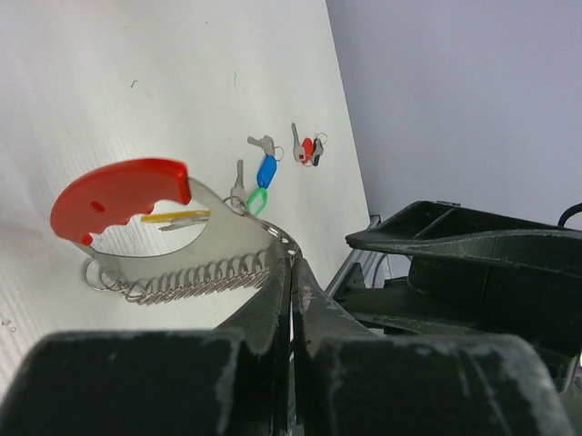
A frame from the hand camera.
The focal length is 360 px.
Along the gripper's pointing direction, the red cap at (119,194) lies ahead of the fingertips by 20 mm.
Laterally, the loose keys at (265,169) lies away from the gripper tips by 31 mm left.
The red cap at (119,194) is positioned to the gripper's left.
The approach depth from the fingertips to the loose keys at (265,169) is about 221 mm.
